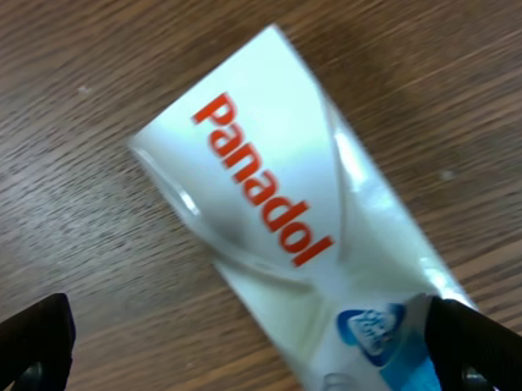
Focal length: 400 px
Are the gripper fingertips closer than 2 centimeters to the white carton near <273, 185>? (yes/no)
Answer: no
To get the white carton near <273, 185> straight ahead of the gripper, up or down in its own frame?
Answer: up
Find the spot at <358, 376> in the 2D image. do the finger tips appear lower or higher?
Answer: higher
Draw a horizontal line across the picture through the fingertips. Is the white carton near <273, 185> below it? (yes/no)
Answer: no
